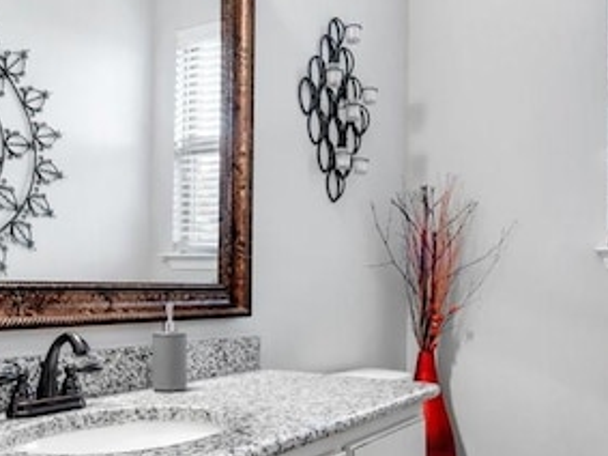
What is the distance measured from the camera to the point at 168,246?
173cm

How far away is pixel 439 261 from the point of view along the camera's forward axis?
2.74m

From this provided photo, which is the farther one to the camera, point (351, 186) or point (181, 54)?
point (351, 186)

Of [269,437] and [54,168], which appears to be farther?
[54,168]

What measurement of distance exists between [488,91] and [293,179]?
999 mm

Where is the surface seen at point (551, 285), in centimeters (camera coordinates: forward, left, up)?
(256, -93, -22)

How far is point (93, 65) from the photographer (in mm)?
1562

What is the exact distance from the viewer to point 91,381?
1466 mm

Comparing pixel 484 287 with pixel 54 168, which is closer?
pixel 54 168

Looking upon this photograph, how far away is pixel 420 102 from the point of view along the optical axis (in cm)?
293

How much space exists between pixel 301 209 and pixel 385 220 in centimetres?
59

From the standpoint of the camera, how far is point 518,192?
2656 millimetres

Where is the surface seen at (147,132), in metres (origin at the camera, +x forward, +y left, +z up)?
(1.69, 0.39, 0.23)

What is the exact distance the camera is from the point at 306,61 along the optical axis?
2.33 meters

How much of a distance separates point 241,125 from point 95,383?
0.86 m

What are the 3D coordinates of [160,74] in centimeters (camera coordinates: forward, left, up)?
(174, 36, 38)

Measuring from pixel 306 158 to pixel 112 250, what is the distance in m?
0.91

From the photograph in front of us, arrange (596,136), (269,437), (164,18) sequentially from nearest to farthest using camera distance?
(269,437) → (164,18) → (596,136)

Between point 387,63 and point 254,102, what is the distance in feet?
3.10

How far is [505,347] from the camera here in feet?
8.67

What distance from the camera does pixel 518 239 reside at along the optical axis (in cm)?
264

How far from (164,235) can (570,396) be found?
1.67 metres

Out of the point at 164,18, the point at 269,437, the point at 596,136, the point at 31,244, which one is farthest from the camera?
the point at 596,136
